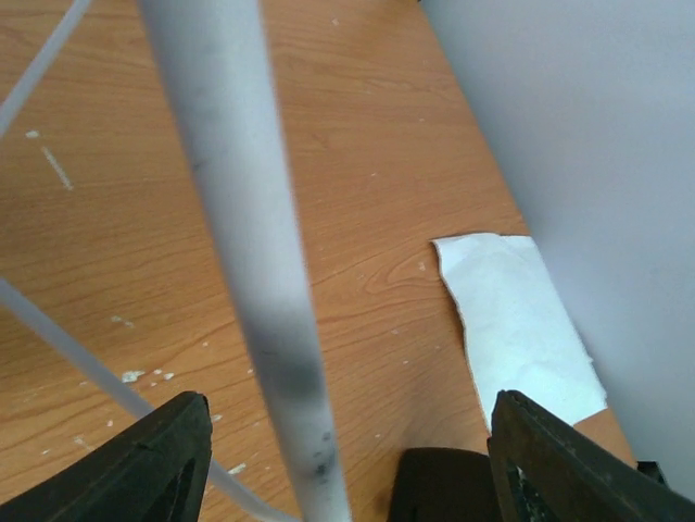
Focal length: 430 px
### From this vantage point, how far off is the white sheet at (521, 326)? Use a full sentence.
The photo places the white sheet at (521, 326) at a depth of 42.6 centimeters.

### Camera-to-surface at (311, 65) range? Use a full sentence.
The surface at (311, 65) lies at roughly 36.5 centimeters from the camera.

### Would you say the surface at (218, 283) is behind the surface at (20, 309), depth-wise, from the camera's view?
Yes

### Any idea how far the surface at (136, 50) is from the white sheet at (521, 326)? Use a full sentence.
The straight-line distance between the surface at (136, 50) and the white sheet at (521, 326) is 39.9 centimeters.

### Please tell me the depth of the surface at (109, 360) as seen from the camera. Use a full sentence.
From where the picture was taken, the surface at (109, 360) is about 18.9 centimeters away.

